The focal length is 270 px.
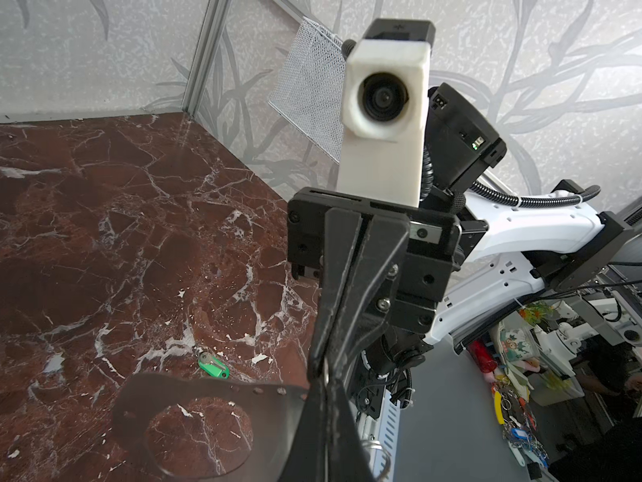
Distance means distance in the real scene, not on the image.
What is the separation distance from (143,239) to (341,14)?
609 mm

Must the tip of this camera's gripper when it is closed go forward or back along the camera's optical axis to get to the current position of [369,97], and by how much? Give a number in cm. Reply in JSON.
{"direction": "forward", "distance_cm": 2.1}

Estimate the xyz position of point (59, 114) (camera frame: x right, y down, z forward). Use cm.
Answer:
(-50.4, -22.8, 53.1)

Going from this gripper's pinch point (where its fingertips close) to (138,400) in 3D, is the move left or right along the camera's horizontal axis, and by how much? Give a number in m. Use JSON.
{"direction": "left", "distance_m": 0.219}

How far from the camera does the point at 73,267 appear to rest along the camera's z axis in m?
0.380

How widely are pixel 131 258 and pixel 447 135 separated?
46.7cm

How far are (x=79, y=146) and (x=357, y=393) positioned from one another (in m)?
0.663

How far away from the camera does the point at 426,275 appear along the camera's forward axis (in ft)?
0.536

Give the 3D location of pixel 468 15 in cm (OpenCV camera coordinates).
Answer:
(29.8, -42.4, 53.3)

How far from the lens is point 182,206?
21.74 inches

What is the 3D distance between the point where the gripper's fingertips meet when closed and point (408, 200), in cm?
10.3

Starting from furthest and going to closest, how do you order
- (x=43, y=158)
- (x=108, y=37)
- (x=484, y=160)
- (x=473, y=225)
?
(x=108, y=37)
(x=43, y=158)
(x=473, y=225)
(x=484, y=160)

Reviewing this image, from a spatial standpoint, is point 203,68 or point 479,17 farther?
point 203,68

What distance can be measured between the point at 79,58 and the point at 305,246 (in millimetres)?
662

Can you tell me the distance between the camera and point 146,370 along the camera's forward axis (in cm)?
35.1

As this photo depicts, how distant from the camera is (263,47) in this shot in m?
0.695

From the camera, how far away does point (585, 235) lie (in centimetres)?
31.7

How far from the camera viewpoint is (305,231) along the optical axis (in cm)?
16.7

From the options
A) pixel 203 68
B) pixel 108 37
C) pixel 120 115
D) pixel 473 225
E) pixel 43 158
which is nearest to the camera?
pixel 473 225

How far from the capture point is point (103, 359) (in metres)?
0.335

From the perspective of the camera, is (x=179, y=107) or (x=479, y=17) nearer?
(x=479, y=17)

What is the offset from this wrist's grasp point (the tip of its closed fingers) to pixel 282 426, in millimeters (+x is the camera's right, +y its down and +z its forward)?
(-57, 202, 303)

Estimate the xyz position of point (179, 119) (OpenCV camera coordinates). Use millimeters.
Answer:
(-380, -305, 733)

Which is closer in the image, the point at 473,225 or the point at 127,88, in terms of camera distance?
the point at 473,225

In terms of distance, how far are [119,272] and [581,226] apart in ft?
2.018

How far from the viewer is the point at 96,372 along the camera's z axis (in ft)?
1.065

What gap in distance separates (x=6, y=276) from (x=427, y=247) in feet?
1.567
